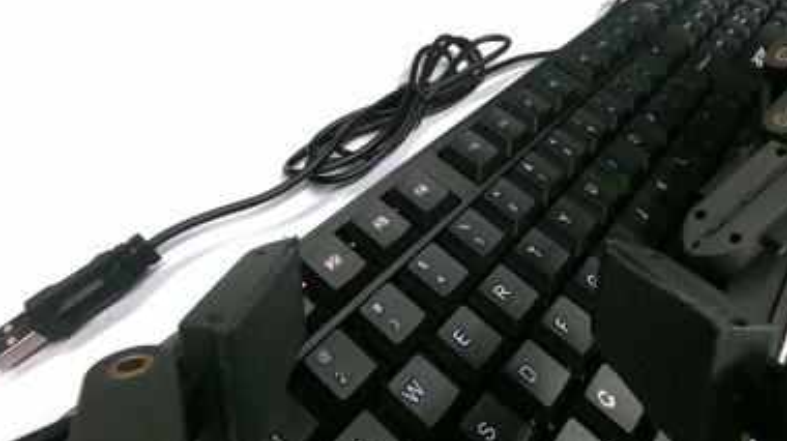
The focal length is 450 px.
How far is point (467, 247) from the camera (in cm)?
13.6
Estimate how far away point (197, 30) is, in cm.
21.5
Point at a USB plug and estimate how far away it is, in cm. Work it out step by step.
Location: (73, 299)
Endpoints: (58, 284), (83, 322)
Size in pixels = sqrt((83 - 58)^2 + (322 - 284)^2) = 45 px
Physical size ≈ 1.3 cm
Depth = focal length * physical size / size in pixels = 450 * 1.3 / 45 = 13.0 cm
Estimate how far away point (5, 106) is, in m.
0.17
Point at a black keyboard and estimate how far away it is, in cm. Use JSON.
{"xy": [456, 390], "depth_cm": 11.1}
